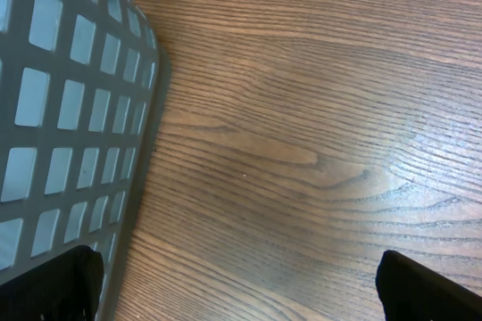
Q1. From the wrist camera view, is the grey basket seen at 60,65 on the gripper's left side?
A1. Yes

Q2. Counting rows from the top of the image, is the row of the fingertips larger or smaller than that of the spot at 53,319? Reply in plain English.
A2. The row number is smaller for the fingertips.

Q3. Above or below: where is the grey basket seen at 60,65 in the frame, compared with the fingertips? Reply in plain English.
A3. The grey basket seen at 60,65 appears above the fingertips in the frame.

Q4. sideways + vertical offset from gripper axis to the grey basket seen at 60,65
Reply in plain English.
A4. The alignment correction needed for the grey basket seen at 60,65 in the gripper's frame is 8.5 cm left and 5.3 cm up.

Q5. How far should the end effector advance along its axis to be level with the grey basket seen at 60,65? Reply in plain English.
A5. Along where the gripper points, the separation between its tips and the grey basket seen at 60,65 is 7.4 cm.

